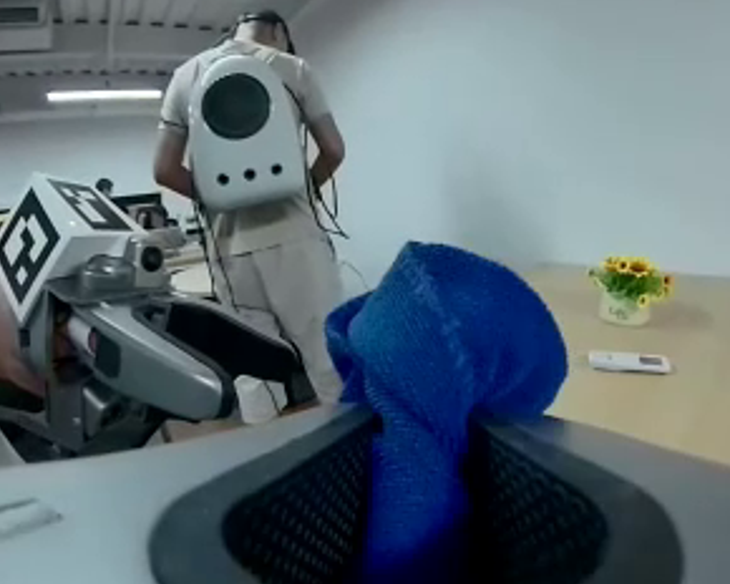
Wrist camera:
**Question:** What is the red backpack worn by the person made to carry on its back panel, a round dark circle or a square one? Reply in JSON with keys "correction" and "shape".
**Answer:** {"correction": "The backpack is white, not red", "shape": "round"}

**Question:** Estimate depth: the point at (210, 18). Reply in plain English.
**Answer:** Looks like 9.6 feet.

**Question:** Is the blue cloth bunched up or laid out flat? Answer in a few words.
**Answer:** Bunched up.

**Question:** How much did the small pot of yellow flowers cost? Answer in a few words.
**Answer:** Can't tell from the photo.

